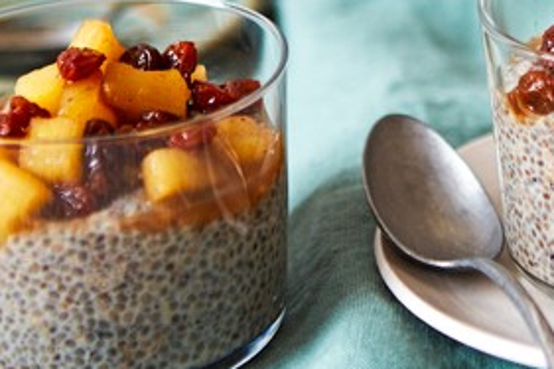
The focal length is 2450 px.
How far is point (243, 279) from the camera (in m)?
0.545
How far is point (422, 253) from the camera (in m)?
0.570
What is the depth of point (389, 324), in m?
0.557
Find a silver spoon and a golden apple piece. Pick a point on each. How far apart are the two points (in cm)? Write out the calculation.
Silver spoon: pixel (474, 241), depth ≈ 57.8 cm
Golden apple piece: pixel (144, 89), depth ≈ 54.2 cm
Difference across the image ≈ 8.1 cm
Depth difference = 57.8 - 54.2 = 3.6 cm
Total distance = √(difference across the image² + depth difference²) = √(8.1² + 3.6²) = 8.9 cm
